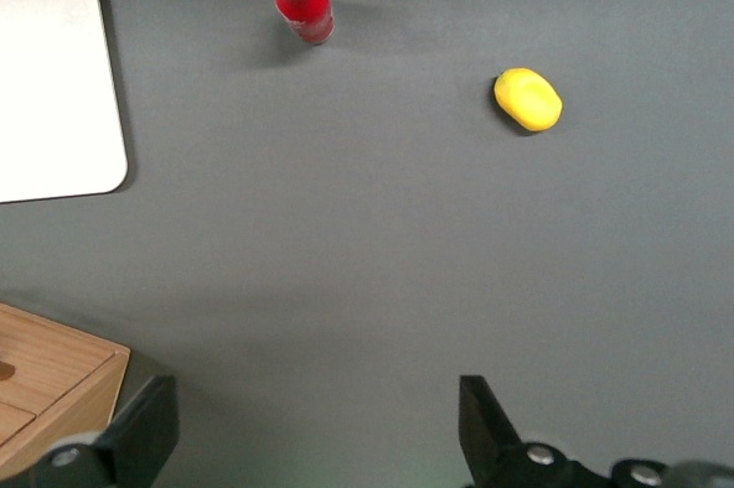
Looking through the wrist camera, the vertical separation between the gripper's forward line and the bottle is 0.211 m up.
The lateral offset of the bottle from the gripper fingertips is 0.026 m left.
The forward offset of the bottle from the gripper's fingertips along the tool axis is 0.290 m.
